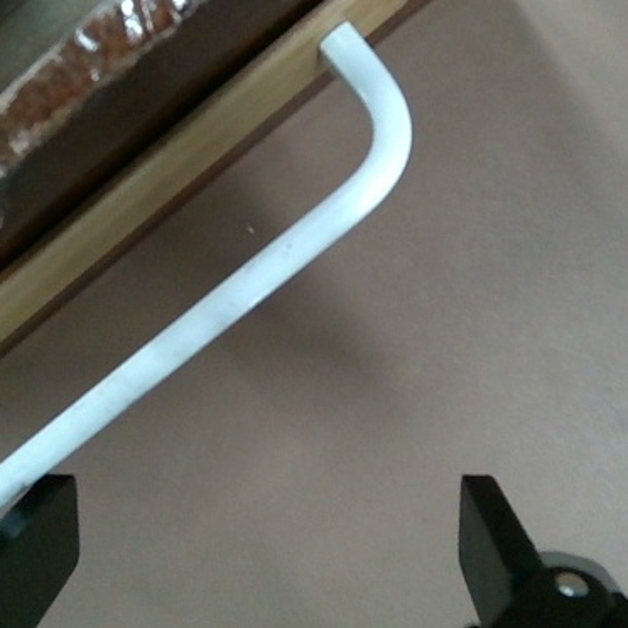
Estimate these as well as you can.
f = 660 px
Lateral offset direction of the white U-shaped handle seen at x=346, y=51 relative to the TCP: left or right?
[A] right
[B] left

[A]

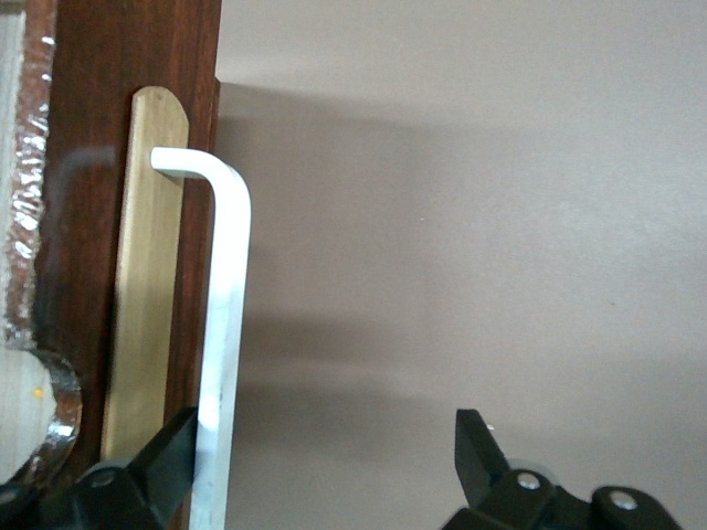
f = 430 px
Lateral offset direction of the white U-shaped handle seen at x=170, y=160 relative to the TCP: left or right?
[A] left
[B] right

[A]

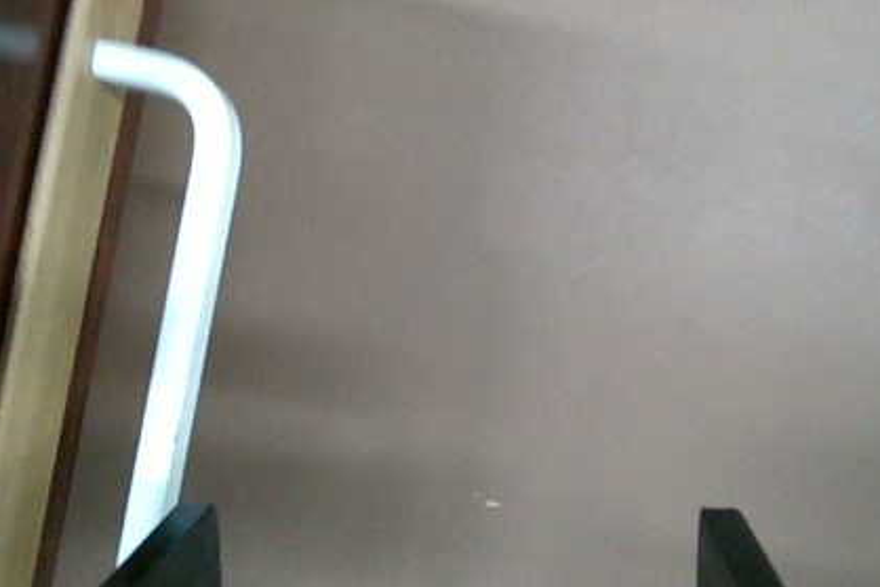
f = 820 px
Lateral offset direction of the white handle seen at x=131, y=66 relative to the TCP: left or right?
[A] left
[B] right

[A]

